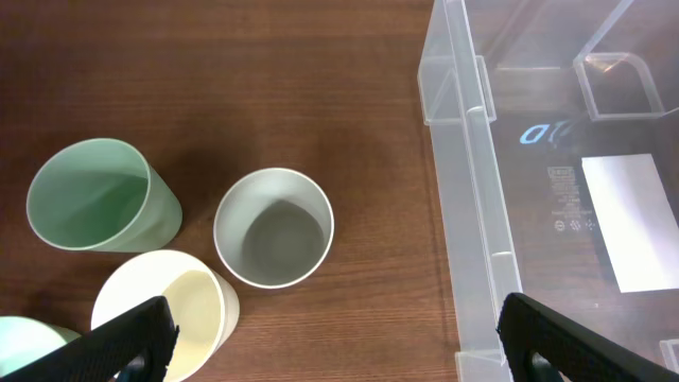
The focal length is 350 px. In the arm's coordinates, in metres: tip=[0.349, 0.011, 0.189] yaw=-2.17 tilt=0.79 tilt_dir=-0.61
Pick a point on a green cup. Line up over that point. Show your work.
Green cup: at (102, 205)
Where the gripper would land: (334, 312)
Gap right in the image ≈ -0.193 m
Gap up in the image ≈ 0.080 m
Image right, in the arm's axes = (cos(yaw), sin(yaw)) = (cos(-2.17), sin(-2.17)) = (-0.564, -0.826)
Image up, in the arm's axes = (-sin(yaw), cos(yaw)) = (0.826, -0.564)
Move = gap right × image right + gap up × image up = -0.193 × (-0.564, -0.826) + 0.080 × (0.826, -0.564) = (0.175, 0.114) m
New position = tip + move = (0.349, 0.011) + (0.175, 0.114) = (0.524, 0.125) m
Distance to move = √(0.175² + 0.114²) = 0.209 m
Lined up already (within 0.02 m)? 0.209 ≥ 0.02, so no
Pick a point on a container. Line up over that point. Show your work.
Container: at (547, 73)
Where the gripper would land: (334, 312)
Gap right in the image ≈ 0.220 m
Gap up in the image ≈ 0.238 m
Image right, in the arm's axes = (cos(yaw), sin(yaw)) = (cos(-2.17), sin(-2.17)) = (-0.564, -0.826)
Image up, in the arm's axes = (-sin(yaw), cos(yaw)) = (0.826, -0.564)
Move = gap right × image right + gap up × image up = 0.220 × (-0.564, -0.826) + 0.238 × (0.826, -0.564) = (0.073, -0.316) m
New position = tip + move = (0.349, 0.011) + (0.073, -0.316) = (0.422, -0.305) m
Distance to move = √(0.073² + (-0.316)²) = 0.324 m
Lined up already (within 0.02 m)? 0.324 ≥ 0.02, so no
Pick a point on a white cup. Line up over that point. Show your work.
White cup: at (274, 221)
Where the gripper would land: (334, 312)
Gap right in the image ≈ -0.054 m
Gap up in the image ≈ 0.075 m
Image right, in the arm's axes = (cos(yaw), sin(yaw)) = (cos(-2.17), sin(-2.17)) = (-0.564, -0.826)
Image up, in the arm's axes = (-sin(yaw), cos(yaw)) = (0.826, -0.564)
Move = gap right × image right + gap up × image up = -0.054 × (-0.564, -0.826) + 0.075 × (0.826, -0.564) = (0.092, 0.002) m
New position = tip + move = (0.349, 0.011) + (0.092, 0.002) = (0.441, 0.013) m
Distance to move = √(0.092² + 0.002²) = 0.092 m
Lined up already (within 0.02 m)? 0.092 ≥ 0.02, so no
